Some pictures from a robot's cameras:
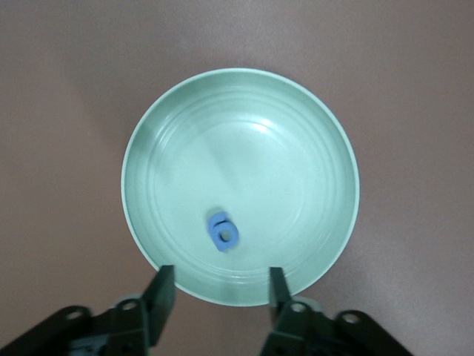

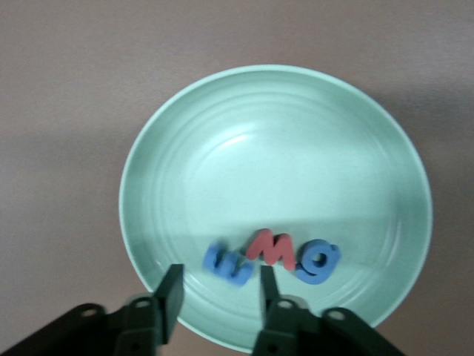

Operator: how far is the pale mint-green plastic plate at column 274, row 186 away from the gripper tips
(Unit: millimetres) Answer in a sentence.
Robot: The pale mint-green plastic plate at column 274, row 186 is 77 millimetres away.
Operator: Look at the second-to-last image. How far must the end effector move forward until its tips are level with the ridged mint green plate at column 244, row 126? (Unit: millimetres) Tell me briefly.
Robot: Estimated 97 millimetres.
